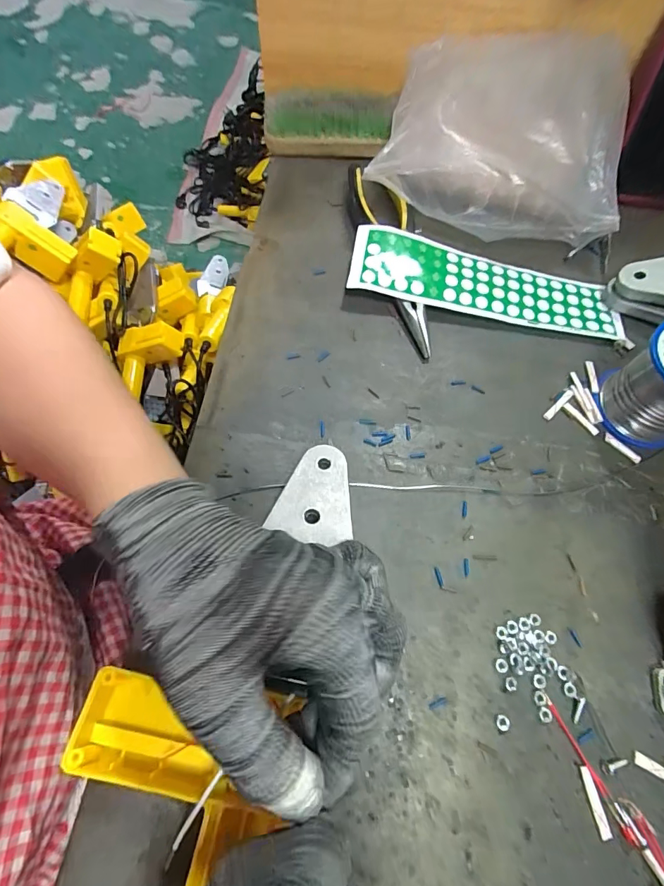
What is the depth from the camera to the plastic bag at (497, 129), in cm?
35.6
